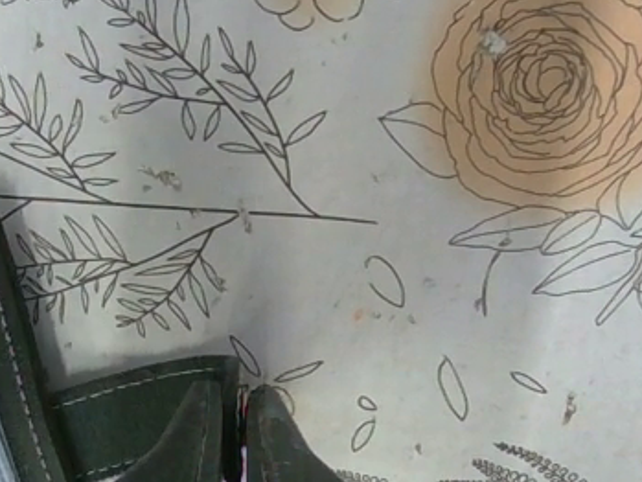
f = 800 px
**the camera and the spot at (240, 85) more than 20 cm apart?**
no

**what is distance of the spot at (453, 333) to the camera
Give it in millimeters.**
148 mm

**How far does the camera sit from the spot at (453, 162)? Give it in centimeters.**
14.1 cm

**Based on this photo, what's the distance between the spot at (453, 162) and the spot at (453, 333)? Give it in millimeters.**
31 mm

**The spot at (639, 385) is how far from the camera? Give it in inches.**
5.8 in

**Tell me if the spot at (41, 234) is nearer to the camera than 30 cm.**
yes

